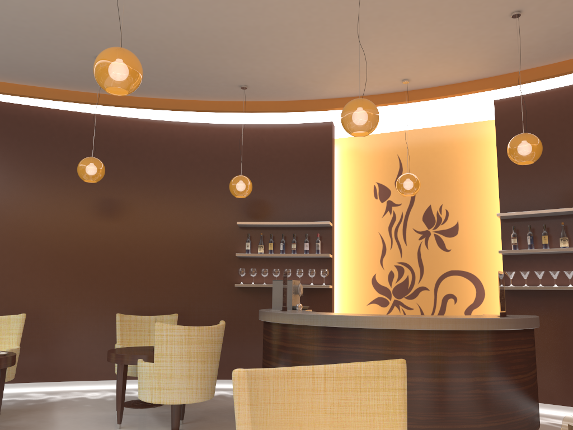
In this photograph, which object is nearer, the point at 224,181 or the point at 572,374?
the point at 572,374

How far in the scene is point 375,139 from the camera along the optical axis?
25.6 ft

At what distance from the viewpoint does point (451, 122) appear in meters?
7.47

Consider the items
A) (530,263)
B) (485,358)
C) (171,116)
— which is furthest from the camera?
(171,116)

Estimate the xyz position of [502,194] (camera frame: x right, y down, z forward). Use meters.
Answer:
(2.70, -0.26, 6.20)

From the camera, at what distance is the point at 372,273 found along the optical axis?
24.6ft

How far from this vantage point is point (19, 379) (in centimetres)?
634

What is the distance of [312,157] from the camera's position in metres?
7.28

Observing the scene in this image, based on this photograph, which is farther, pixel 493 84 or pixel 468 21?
pixel 493 84

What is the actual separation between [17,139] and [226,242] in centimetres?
315

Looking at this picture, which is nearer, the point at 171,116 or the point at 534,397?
the point at 534,397

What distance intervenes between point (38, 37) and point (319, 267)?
4.44 meters

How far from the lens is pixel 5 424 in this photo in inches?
187

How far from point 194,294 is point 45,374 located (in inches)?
84.3

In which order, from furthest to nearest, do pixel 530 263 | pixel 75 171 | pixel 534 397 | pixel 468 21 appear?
1. pixel 75 171
2. pixel 530 263
3. pixel 468 21
4. pixel 534 397

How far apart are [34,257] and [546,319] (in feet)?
21.2

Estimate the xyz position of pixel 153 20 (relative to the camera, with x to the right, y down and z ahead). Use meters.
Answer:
(-1.35, -1.98, 5.06)

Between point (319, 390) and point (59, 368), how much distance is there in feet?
18.8

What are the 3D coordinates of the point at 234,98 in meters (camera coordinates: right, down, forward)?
(-0.73, -1.65, 7.01)

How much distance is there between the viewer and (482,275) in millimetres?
6857

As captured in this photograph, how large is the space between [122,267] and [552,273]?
545 cm

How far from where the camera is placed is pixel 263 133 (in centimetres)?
744

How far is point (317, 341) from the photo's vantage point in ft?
14.3
